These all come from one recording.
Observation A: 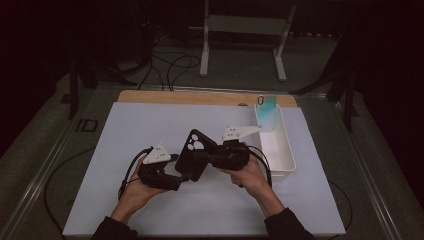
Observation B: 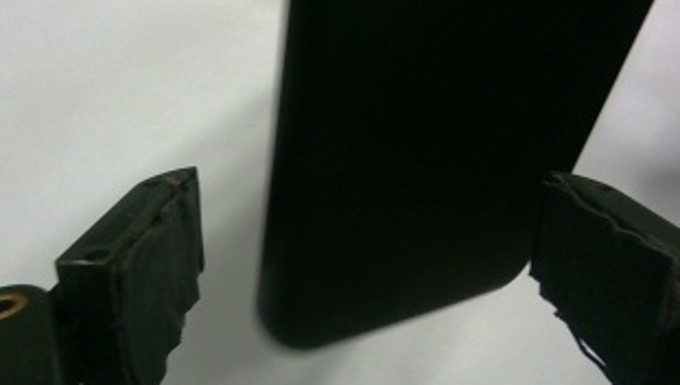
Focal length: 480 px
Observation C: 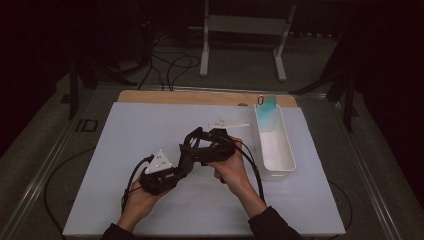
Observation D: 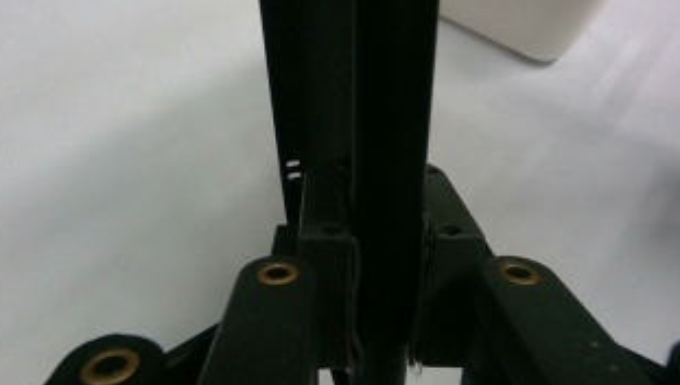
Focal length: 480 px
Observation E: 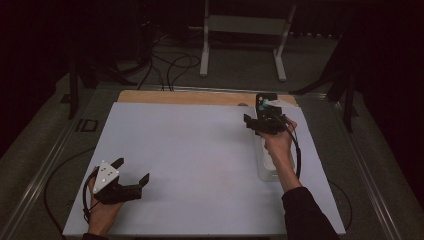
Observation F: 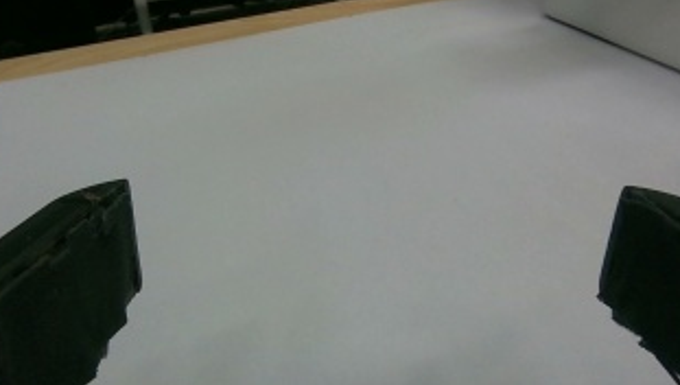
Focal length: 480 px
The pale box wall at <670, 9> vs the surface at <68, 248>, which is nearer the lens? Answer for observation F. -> The surface at <68, 248>, I think.
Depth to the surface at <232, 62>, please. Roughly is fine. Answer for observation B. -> Depth: 0.30m.
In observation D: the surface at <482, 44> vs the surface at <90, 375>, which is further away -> The surface at <482, 44> is the more distant one.
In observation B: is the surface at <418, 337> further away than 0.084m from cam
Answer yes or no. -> yes
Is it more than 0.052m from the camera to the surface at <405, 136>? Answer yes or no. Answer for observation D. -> yes
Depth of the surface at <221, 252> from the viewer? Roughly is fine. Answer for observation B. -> Estimated at 0.22m.
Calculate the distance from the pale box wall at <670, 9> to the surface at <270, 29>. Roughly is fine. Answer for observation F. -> About 0.35m, straight-line.
